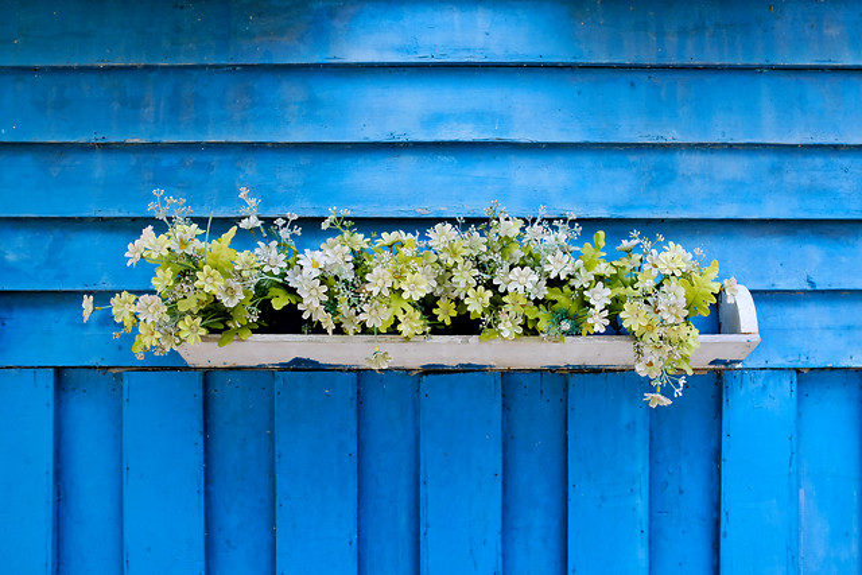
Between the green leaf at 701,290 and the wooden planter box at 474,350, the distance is 0.36 m.
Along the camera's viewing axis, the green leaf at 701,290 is 1.25 m out.
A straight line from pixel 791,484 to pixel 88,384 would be 1.25 m long.
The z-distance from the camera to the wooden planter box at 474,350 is 1.27 m.
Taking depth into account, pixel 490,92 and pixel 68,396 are 0.92 m apart.
